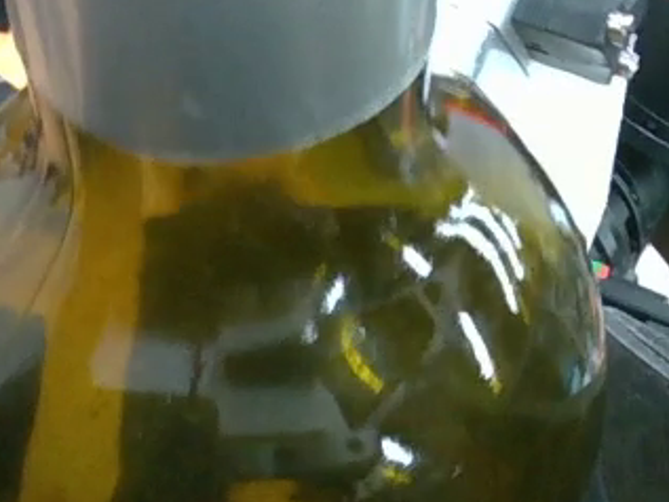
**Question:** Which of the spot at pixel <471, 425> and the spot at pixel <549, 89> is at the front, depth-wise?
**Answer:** spot at pixel <471, 425>

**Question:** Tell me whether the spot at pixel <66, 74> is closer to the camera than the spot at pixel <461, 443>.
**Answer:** yes

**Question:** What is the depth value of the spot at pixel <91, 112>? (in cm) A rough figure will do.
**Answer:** 7

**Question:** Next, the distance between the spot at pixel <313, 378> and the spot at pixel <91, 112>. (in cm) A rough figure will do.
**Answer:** 3

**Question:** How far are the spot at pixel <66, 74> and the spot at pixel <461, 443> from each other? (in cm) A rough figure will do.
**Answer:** 5

